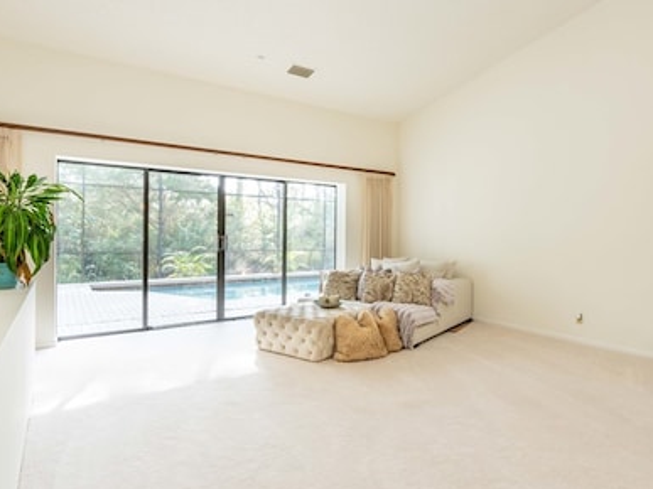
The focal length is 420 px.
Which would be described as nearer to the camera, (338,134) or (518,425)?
(518,425)

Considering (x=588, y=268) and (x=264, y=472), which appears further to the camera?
(x=588, y=268)

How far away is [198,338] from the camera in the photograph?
4990mm

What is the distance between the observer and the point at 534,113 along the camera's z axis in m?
4.76

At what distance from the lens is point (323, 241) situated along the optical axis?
6.70m

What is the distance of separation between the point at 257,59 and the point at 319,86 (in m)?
1.01

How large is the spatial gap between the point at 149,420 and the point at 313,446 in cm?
113

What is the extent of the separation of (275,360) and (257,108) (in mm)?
3401

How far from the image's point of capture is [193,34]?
14.6 ft

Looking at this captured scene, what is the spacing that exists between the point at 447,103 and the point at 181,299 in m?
4.55

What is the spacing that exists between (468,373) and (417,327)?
0.92 m

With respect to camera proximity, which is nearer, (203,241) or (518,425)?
(518,425)

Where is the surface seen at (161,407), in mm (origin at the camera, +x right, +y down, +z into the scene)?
(-1085, 1110, 3137)

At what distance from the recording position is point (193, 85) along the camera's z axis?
546cm

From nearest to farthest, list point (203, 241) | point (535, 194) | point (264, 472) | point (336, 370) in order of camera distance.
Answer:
point (264, 472) → point (336, 370) → point (535, 194) → point (203, 241)

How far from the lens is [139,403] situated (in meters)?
3.22

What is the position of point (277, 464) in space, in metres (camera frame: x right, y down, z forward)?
(-0.23, 1.15, 2.31)

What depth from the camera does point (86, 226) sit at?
16.8 ft

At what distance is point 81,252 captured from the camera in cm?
509

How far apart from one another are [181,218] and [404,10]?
351cm

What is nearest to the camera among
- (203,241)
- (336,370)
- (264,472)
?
(264,472)

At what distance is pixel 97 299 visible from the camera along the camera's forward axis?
5310mm

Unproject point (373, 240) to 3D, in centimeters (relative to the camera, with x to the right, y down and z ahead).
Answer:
(81, -7, 675)
